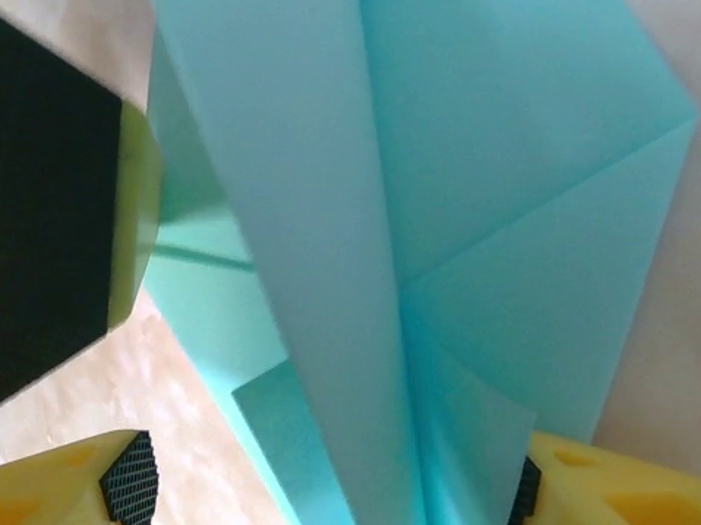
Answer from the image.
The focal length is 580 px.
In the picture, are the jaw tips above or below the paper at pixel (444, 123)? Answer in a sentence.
In the picture, the jaw tips are below the paper at pixel (444, 123).
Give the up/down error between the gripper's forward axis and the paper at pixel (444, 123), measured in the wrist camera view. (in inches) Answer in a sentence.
In the wrist view, the vertical jog that puts the tool tip in line with the paper at pixel (444, 123) is 1.9 in up.
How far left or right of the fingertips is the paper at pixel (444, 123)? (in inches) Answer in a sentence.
To be in line with the paper at pixel (444, 123), the fingertips should slide 0.8 in right.
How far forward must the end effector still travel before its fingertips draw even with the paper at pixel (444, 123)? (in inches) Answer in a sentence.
The forward distance from the fingertips along the approach axis to the paper at pixel (444, 123) is 1.2 in.
